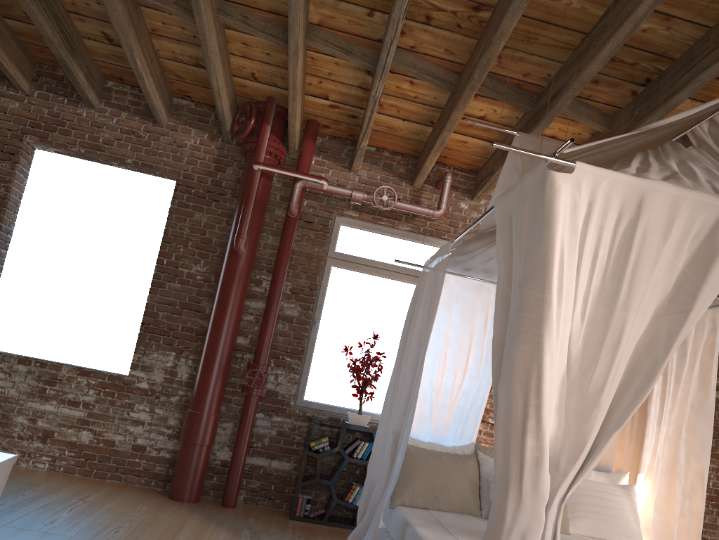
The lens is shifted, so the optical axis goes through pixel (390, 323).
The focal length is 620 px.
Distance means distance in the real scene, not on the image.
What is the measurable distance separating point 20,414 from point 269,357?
6.77ft

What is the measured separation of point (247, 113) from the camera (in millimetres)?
5304

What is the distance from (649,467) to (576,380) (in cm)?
259

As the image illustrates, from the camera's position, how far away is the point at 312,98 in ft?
16.7

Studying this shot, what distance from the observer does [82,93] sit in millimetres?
5153

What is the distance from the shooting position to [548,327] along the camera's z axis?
2118 mm

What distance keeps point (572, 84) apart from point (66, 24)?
12.0ft

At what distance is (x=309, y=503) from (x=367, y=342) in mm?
1441

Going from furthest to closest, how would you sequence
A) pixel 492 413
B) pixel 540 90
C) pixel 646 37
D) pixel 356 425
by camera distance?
pixel 492 413
pixel 356 425
pixel 540 90
pixel 646 37

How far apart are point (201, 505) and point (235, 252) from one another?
6.78 feet

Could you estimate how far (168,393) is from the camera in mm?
5312

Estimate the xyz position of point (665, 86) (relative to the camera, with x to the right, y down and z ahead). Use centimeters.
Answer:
(171, -147, 386)

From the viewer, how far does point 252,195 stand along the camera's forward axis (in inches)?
201

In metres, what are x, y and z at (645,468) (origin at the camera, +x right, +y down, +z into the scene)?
(1.86, 1.05, 4.49)

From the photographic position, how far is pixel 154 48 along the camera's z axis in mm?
4759

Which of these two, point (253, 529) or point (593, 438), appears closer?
point (593, 438)

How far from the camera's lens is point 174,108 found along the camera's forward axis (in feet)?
18.1

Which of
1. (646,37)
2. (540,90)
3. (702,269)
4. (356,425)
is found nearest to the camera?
(702,269)

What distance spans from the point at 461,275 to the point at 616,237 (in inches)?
86.4

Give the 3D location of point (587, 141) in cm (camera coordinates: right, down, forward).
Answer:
(156, -144, 492)

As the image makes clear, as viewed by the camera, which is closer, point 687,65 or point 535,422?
point 535,422

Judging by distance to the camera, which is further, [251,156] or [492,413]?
[492,413]

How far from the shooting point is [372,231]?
5789 millimetres
